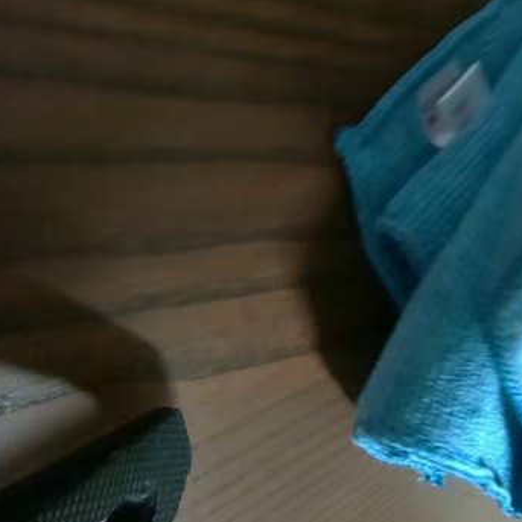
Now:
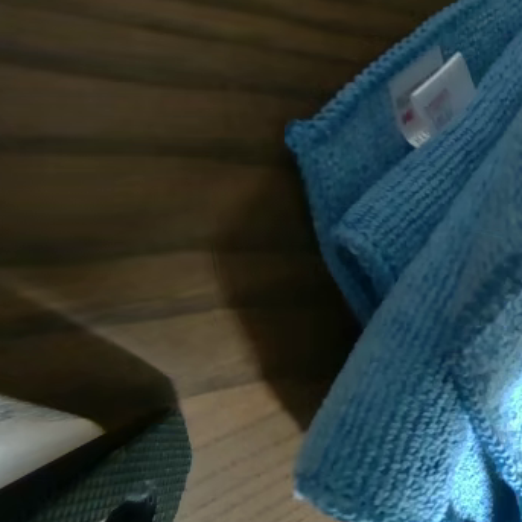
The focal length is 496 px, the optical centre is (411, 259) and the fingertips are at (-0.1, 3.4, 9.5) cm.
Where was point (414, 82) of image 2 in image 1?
[437, 90]
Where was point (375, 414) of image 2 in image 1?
[425, 369]
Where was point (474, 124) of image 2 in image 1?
[492, 125]
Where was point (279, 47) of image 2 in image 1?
[329, 66]
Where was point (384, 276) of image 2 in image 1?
[421, 258]
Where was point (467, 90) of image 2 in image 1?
[485, 96]
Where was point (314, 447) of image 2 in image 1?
[375, 398]
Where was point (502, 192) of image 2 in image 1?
out of view
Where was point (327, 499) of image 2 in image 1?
[391, 437]
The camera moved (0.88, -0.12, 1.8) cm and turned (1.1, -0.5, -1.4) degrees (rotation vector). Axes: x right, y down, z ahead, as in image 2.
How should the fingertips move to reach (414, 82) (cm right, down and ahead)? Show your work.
Same point in image 1: (437, 90)
Lens distortion: small
Without the rotation = (437, 90) rotated by (-1.1, 0.5, 1.4) degrees = (445, 101)
Parallax in x = 445 - 414 = 31 px
Pixels from centre = 445 - 411 = 34 px
Depth = (focal length * move right - pixels from centre * move ahead) / parallax = (496 * 0.88 - 34 * 1.8) / 31 = (436.48 - 61.2) / 31 = 375.28 / 31 = 12.1 cm
Right of the camera = (x - centre x) * depth / focal length = (414 - 411) * 12.1 / 496 = 0.1 cm
Down from the camera = (y - centre y) * depth / focal length = (82 - 259) * 12.1 / 496 = -4.3 cm
From the fingertips = (right, down, depth) - fingertips = (0.1, -4.3, 12.1) - (-0.1, 3.4, 9.5) = (0.2, -7.7, 2.6) cm
Between the fingers? no
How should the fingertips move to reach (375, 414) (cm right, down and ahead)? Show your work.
Same point in image 1: (425, 369)
Lens distortion: small
Without the rotation = (425, 369) rotated by (-1.1, 0.5, 1.4) degrees = (427, 379)
Parallax in x = 427 - 375 = 52 px
Pixels from centre = 427 - 411 = 16 px
Depth = (focal length * move right - pixels from centre * move ahead) / parallax = (496 * 0.88 - 16 * 1.8) / 52 = (436.48 - 28.8) / 52 = 407.68 / 52 = 7.8 cm
Right of the camera = (x - centre x) * depth / focal length = (375 - 411) * 7.8 / 496 = -0.6 cm
Down from the camera = (y - centre y) * depth / focal length = (414 - 259) * 7.8 / 496 = 2.4 cm
From the fingertips = (right, down, depth) - fingertips = (-0.6, 2.4, 7.8) - (-0.1, 3.4, 9.5) = (-0.5, -1.0, -1.7) cm
Between the fingers? maybe
